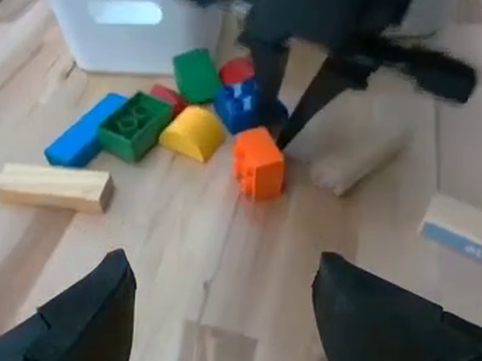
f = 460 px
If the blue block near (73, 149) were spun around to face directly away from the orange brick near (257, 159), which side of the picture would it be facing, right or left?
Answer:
left
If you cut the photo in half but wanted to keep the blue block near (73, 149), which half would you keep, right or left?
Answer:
left
